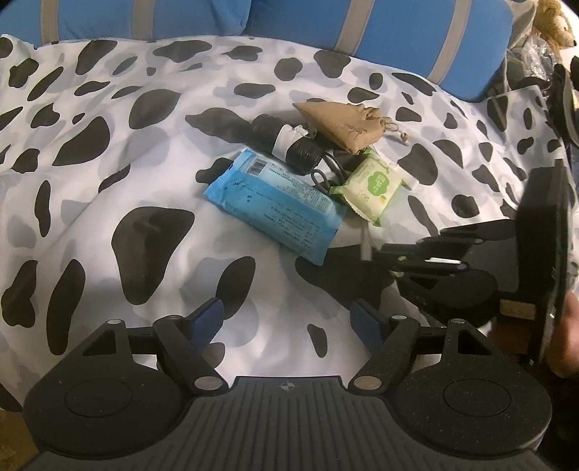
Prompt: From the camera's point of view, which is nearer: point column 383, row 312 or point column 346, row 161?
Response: Point column 383, row 312 sits closer.

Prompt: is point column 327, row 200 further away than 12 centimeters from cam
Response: Yes

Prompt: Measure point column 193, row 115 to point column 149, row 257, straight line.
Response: About 18.1 centimeters, straight-line.

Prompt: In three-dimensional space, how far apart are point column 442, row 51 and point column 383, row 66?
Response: About 14.9 centimeters apart.

